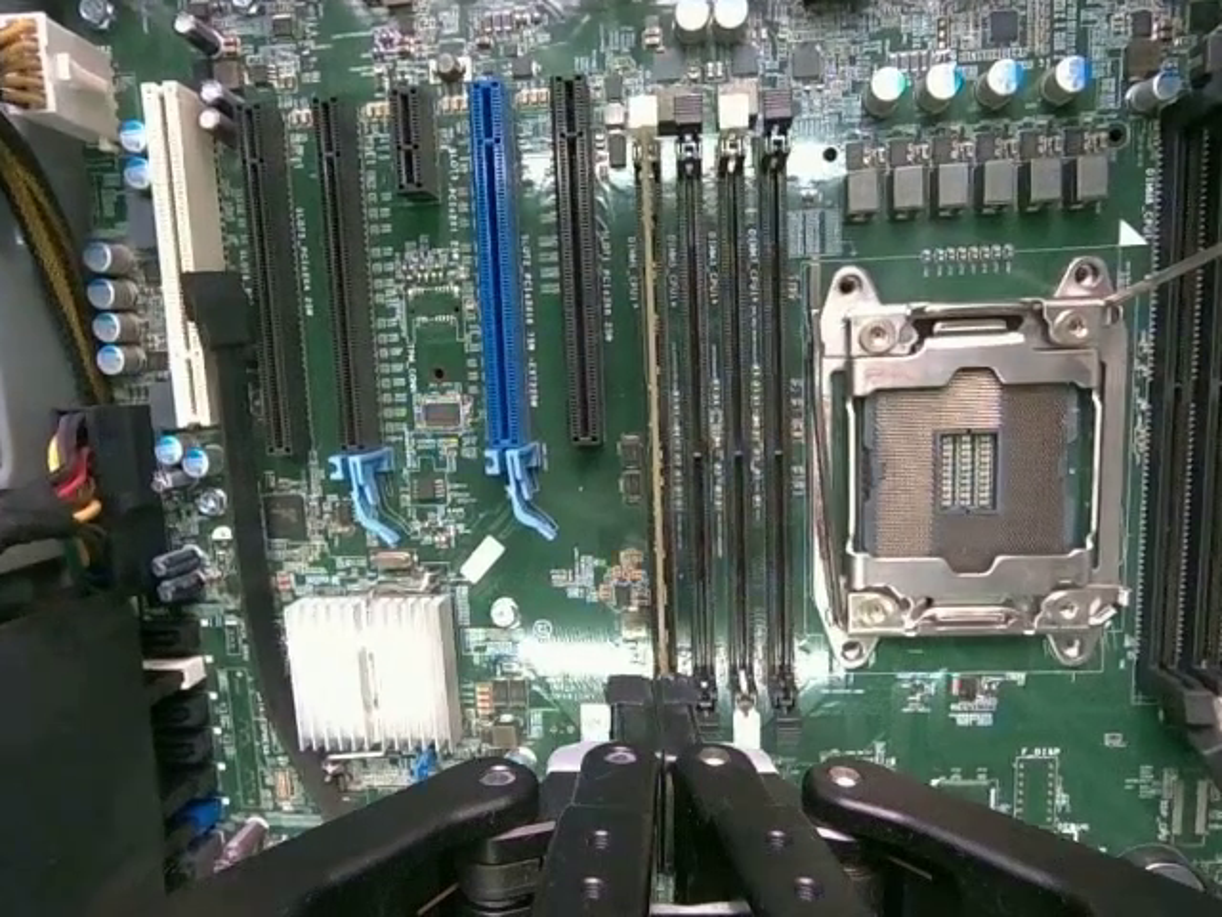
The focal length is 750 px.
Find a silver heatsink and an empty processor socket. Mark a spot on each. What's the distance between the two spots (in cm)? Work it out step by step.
Silver heatsink: pixel (375, 669), depth ≈ 20.3 cm
Empty processor socket: pixel (970, 469), depth ≈ 19.1 cm
Gap across the image ≈ 16.5 cm
Depth gap = 20.3 - 19.1 = 1.2 cm
Straight-line distance = sqrt(gap across the image^2 + depth gap^2) = sqrt(16.5^2 + 1.2^2) = 16.5 cm
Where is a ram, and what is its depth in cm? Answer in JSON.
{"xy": [653, 404], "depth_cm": 19.3}
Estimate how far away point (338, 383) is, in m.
0.20
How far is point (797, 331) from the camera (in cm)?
19.2
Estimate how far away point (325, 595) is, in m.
0.21
